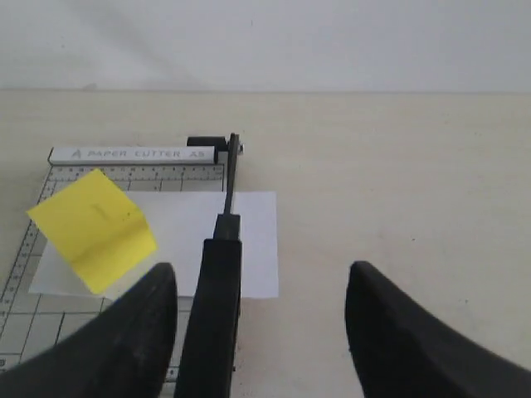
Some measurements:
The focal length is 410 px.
the yellow sticky note left or right of hand: left
fingertip approach offset of the yellow sticky note: 17.2 centimetres
